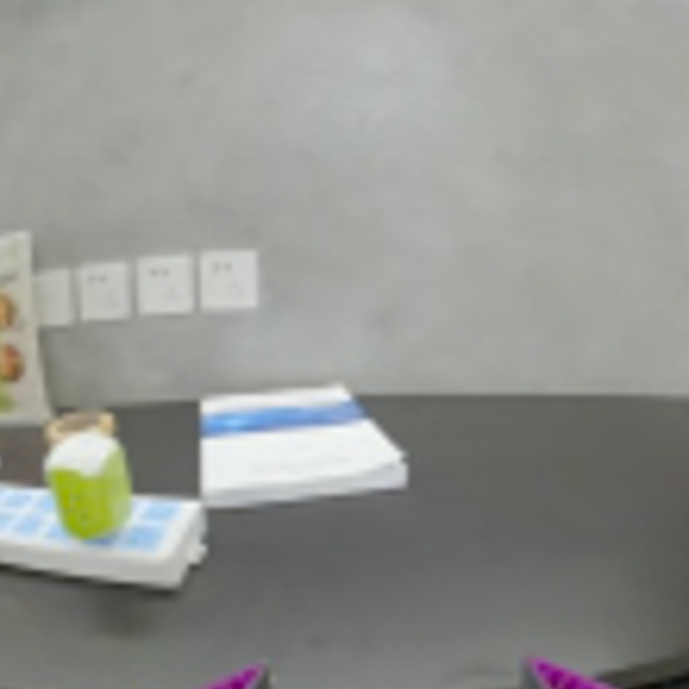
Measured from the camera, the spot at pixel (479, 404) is 83.1 centimeters away.
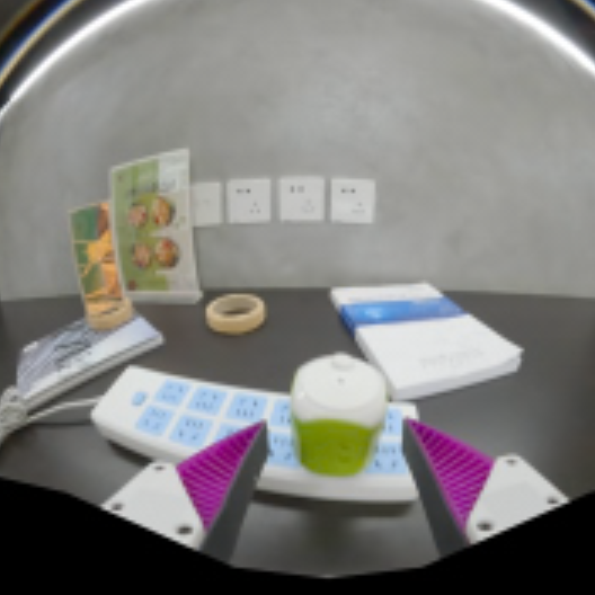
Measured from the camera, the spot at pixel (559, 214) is 51.9 centimeters away.
